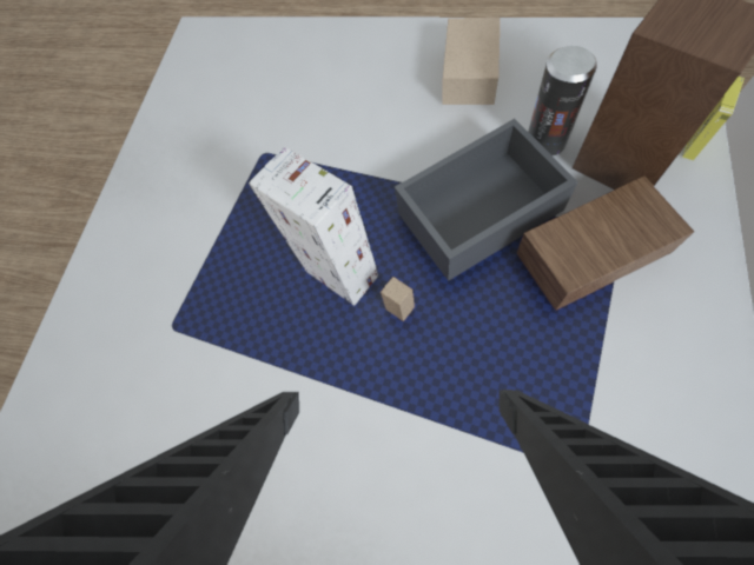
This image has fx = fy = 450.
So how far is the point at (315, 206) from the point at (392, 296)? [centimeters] 15.0
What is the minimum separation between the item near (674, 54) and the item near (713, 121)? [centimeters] 1.2
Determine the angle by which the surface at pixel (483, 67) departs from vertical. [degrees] 90
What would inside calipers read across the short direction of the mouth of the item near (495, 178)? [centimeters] 10.0
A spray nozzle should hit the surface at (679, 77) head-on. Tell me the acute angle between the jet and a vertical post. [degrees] 90
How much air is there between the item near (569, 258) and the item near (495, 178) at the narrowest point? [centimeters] 1.6
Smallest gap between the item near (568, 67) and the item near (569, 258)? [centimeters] 9.9
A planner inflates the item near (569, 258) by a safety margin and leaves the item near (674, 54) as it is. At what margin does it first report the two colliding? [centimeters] 0.5
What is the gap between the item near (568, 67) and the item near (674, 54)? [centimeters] 2.3
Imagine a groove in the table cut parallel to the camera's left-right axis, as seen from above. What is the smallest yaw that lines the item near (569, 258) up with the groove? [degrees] 25
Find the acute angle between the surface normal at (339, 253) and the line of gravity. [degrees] 90
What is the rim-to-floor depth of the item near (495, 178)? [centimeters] 5.3
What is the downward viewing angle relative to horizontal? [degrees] 66
